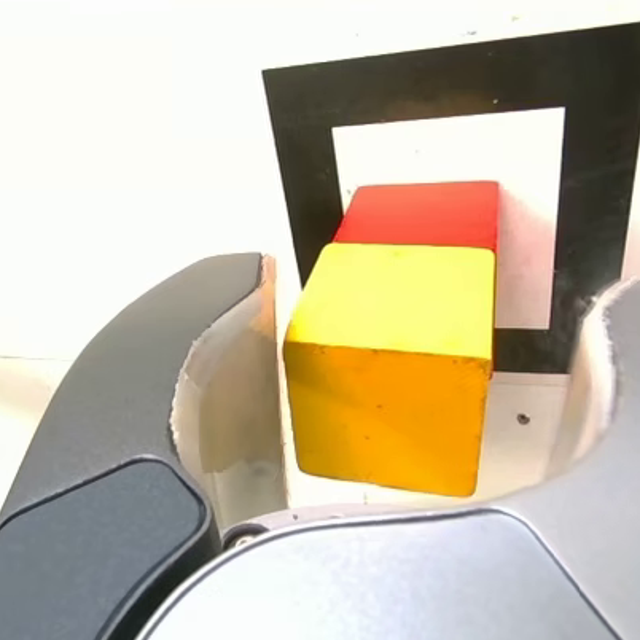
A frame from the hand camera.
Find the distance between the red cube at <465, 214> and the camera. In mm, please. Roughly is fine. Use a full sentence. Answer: Seen from the camera, the red cube at <465, 214> lies at a depth of 160 mm.
